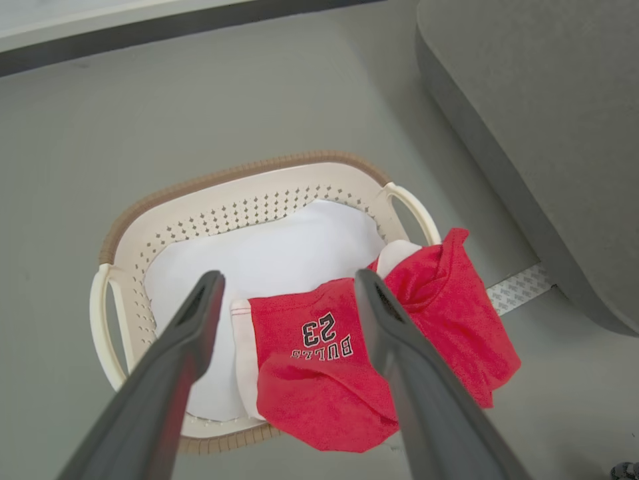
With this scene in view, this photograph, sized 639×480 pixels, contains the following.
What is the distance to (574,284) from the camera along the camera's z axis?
0.44m

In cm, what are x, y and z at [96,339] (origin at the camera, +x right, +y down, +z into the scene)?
(-16.7, 7.4, 21.9)

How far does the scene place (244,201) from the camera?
1.206 feet

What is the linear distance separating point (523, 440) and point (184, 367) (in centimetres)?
52.1

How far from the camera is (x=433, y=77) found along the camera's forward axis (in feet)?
1.77

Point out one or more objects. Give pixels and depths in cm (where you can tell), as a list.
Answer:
- textured strip (521, 288): 51.1 cm
- red garment (321, 361)

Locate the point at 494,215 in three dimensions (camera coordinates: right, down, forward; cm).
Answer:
(28.2, -3.9, 55.3)

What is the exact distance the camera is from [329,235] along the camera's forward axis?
0.41 meters

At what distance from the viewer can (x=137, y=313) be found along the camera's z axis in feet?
0.94

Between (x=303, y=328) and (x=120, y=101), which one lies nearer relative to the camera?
(x=303, y=328)

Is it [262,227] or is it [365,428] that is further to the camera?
[262,227]

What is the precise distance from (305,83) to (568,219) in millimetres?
450

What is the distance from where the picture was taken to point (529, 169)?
436 mm

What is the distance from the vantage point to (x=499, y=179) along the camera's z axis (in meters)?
0.49

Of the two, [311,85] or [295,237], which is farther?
[311,85]

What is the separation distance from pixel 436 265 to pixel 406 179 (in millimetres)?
284

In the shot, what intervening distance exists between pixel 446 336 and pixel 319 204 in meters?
0.22

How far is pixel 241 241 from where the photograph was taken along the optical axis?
15.77 inches
